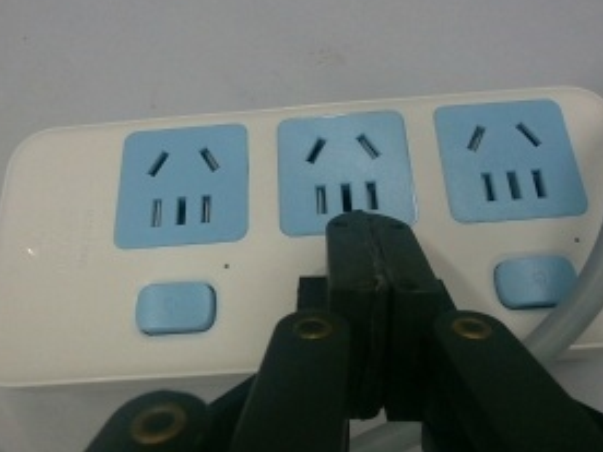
- Please determine whether pixel [494, 442] is closer to the camera than pixel [173, 282].
= yes
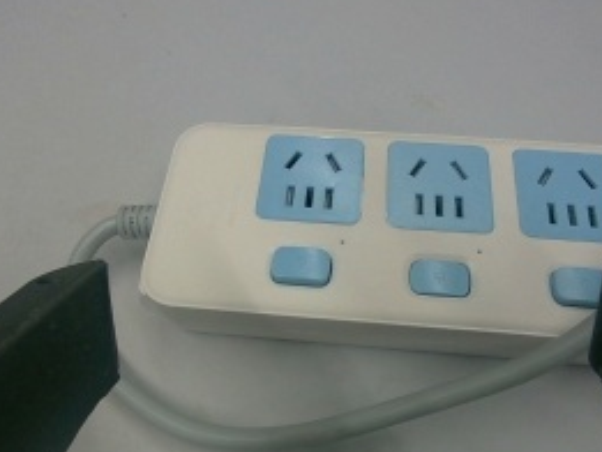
- Please determine whether pixel [63, 28] is closer to the camera than pixel [84, 383].
= no
